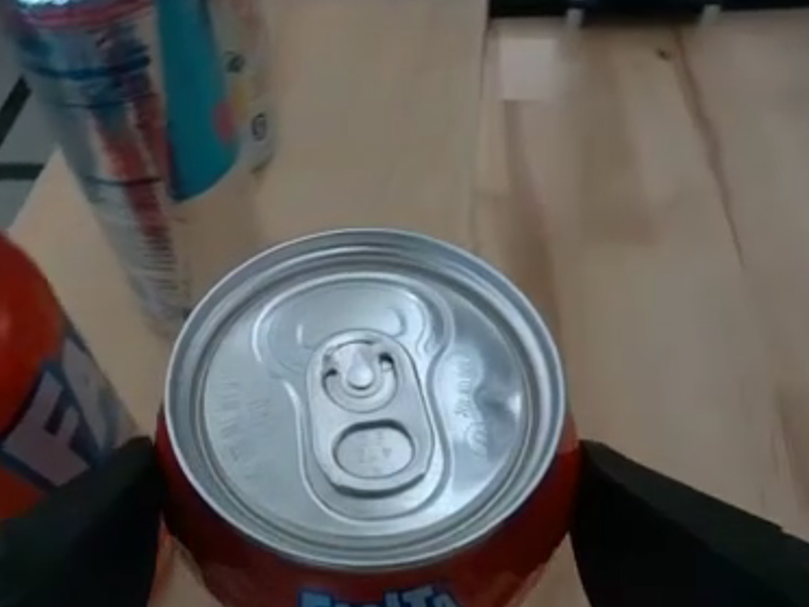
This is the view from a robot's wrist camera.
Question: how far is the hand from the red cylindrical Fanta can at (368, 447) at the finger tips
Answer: 0.8 inches

